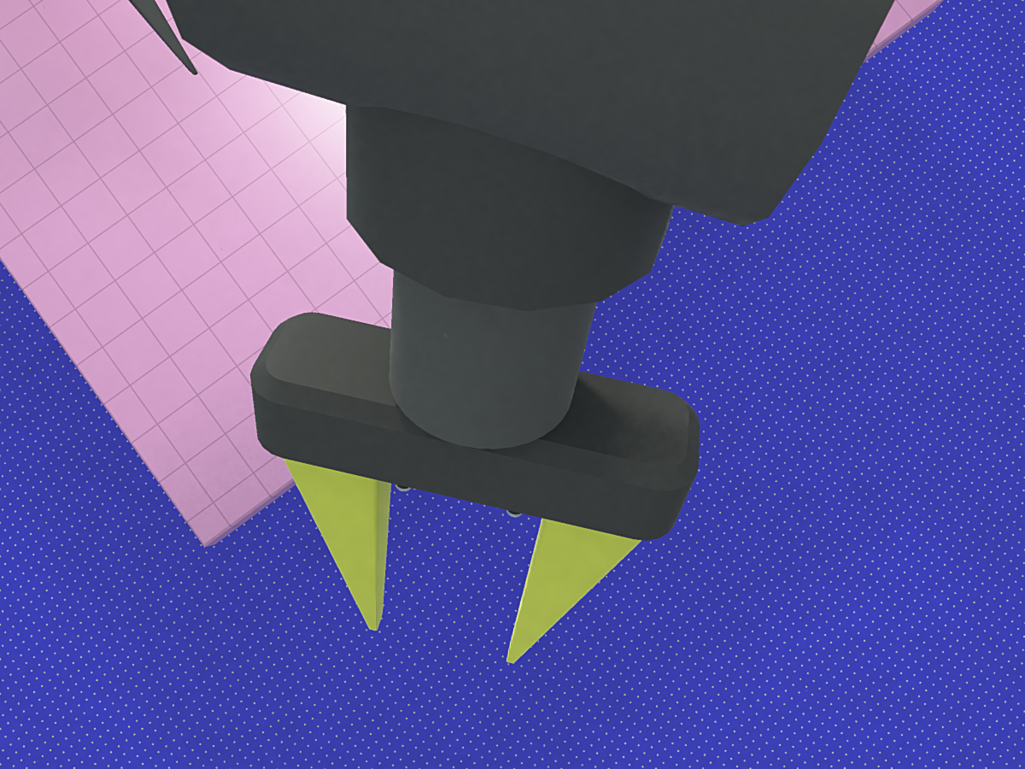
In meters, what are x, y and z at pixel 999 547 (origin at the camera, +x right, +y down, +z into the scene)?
(0.760, 0.254, 1.359)

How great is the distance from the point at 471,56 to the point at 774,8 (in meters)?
0.045

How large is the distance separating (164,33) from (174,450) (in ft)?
1.180

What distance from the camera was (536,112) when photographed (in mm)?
141

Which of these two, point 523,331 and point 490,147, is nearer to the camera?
point 490,147

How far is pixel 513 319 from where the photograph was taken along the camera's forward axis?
0.195 meters

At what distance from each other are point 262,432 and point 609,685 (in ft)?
3.920

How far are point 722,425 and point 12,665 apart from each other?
115.7 centimetres

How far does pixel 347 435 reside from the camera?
0.795 ft

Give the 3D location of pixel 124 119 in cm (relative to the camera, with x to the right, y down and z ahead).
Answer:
(-32.7, -22.4, 73.5)

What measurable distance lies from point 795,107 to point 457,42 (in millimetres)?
51

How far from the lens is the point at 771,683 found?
4.391 feet

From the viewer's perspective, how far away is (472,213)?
0.535 feet

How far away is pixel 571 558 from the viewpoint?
0.280m

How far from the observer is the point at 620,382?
25.5cm

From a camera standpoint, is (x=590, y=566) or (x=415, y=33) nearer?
(x=415, y=33)

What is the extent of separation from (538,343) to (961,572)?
1.377 meters

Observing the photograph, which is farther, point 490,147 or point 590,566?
point 590,566

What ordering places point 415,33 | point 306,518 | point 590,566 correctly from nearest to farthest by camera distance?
point 415,33, point 590,566, point 306,518

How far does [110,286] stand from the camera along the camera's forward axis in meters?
0.722

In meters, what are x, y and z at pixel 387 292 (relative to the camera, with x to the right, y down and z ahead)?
(-0.104, -0.076, 0.722)

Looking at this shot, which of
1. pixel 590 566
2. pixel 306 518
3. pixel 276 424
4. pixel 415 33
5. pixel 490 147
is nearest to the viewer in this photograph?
pixel 415 33

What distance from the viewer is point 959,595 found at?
1.352 m
